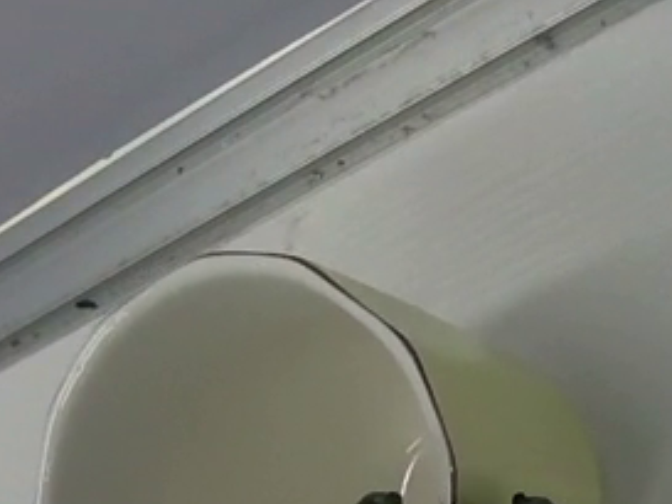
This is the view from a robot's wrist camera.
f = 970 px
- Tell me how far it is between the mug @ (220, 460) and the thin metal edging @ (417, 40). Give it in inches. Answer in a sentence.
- The distance from the mug @ (220, 460) to the thin metal edging @ (417, 40) is 6 inches.
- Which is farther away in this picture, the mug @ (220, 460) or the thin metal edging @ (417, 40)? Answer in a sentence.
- Between the mug @ (220, 460) and the thin metal edging @ (417, 40), the greater distance from the camera belongs to the thin metal edging.
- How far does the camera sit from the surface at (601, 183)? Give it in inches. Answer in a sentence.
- The camera's distance to the surface at (601, 183) comes out to 10 inches.
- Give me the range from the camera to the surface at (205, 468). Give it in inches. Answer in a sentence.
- The camera is separated from the surface at (205, 468) by 7 inches.
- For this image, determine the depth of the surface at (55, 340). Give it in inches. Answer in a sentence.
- The distance from the camera to the surface at (55, 340) is 14 inches.
